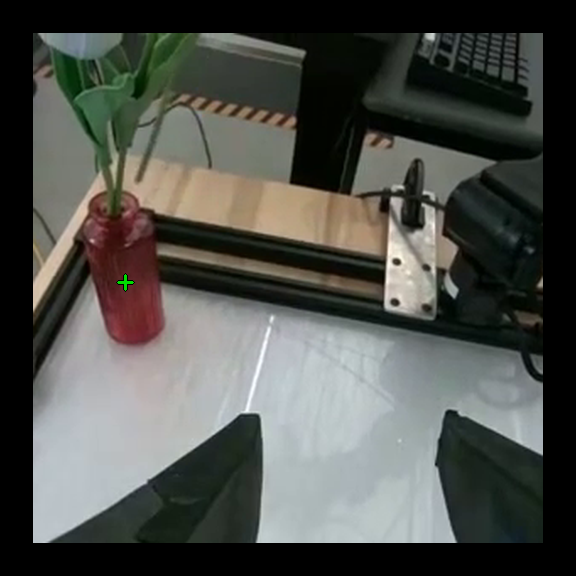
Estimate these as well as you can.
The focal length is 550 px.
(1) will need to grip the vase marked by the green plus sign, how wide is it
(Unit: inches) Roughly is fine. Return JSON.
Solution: {"result_in": 2}
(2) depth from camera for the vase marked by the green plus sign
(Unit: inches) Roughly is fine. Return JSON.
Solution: {"result_in": 16}
